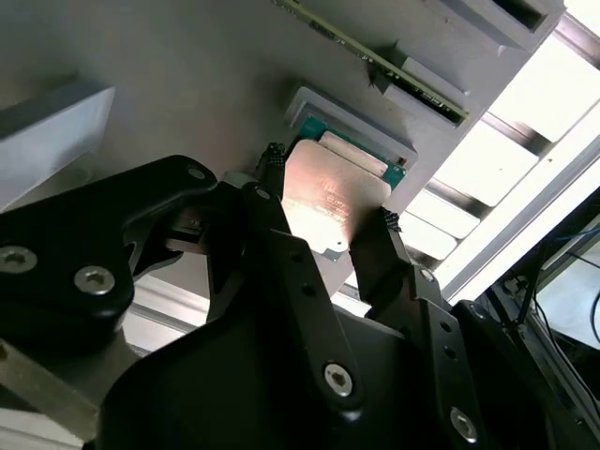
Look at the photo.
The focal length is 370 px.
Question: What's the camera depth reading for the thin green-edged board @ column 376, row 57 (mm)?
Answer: 125 mm

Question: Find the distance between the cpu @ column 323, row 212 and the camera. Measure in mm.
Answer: 149 mm

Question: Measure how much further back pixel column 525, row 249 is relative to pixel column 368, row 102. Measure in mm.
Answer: 47 mm

